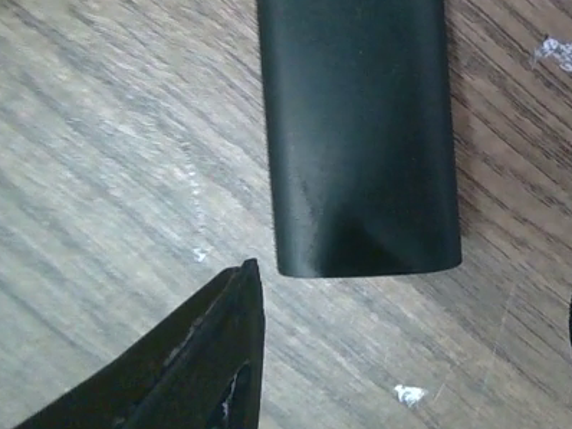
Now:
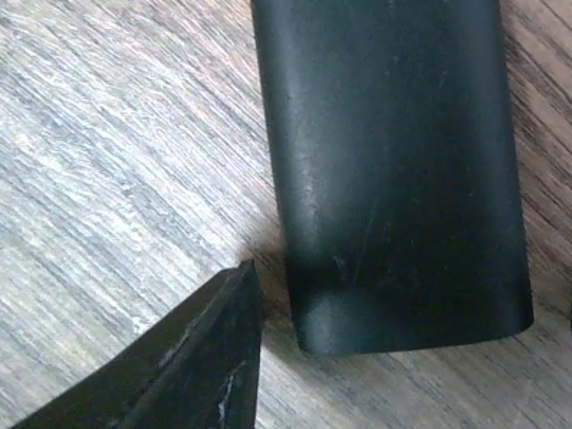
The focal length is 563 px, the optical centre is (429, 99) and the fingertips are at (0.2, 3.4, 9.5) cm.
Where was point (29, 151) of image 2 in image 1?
[110, 121]
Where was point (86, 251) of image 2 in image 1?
[157, 198]
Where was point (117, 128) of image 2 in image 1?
[174, 98]
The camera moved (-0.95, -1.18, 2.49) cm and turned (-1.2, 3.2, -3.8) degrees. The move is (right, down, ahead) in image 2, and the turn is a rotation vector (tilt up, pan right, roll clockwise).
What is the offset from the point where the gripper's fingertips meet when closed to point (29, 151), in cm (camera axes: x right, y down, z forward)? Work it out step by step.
Same point in image 1: (110, 121)
Lens distortion: small
With the camera's turn undone = (110, 121) rotated by (1.2, -3.2, 3.8) degrees = (67, 87)
Parallax in y = 87 - 151 = -64 px
Pixels from centre = 87 - 99 = -12 px
Depth = (focal length * move down - pixels from centre * move ahead) / parallax = (563 * (-1.18) - (-12) * 2.49) / (-64) = (-664.34 - (-29.88)) / (-64) = -634.46 / (-64) = 9.9 cm
Right of the camera ~ -7.2 cm
Down from the camera ~ 0.9 cm
From the fingertips = (right, down, depth) - fingertips = (-7.2, 0.9, 9.9) - (0.2, 3.4, 9.5) = (-7.4, -2.5, 0.4) cm
Between the fingers? no
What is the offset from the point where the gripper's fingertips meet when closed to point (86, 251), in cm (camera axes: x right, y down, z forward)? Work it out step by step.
Same point in image 1: (157, 198)
Lens distortion: small
With the camera's turn undone = (157, 198) rotated by (1.2, -3.2, 3.8) degrees = (112, 169)
Parallax in y = 169 - 251 = -82 px
Pixels from centre = 169 - 99 = 70 px
Depth = (focal length * move down - pixels from centre * move ahead) / parallax = (563 * (-1.18) - 70 * 2.49) / (-82) = (-664.34 - 174.3) / (-82) = -838.64 / (-82) = 10.2 cm
Right of the camera = (x - centre x) * depth / focal length = (86 - 429) * 10.2 / 563 = -6.2 cm
Down from the camera = (y - centre y) * depth / focal length = (251 - 99) * 10.2 / 563 = 2.8 cm
From the fingertips = (right, down, depth) - fingertips = (-6.2, 2.8, 10.2) - (0.2, 3.4, 9.5) = (-6.4, -0.6, 0.7) cm
Between the fingers? no
